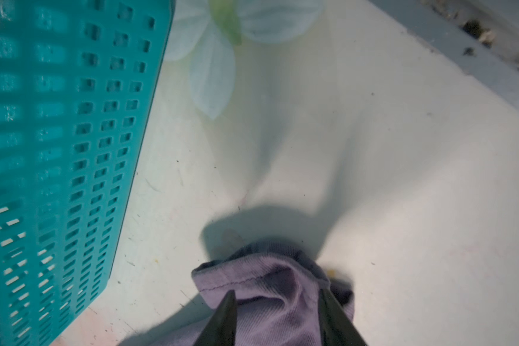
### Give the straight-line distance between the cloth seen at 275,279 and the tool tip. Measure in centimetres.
around 3.1 centimetres

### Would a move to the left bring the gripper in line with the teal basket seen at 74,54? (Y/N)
Y

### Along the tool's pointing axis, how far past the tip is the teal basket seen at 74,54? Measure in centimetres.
around 3.2 centimetres

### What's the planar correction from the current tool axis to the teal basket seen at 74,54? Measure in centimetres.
left by 7.9 centimetres, up by 9.4 centimetres

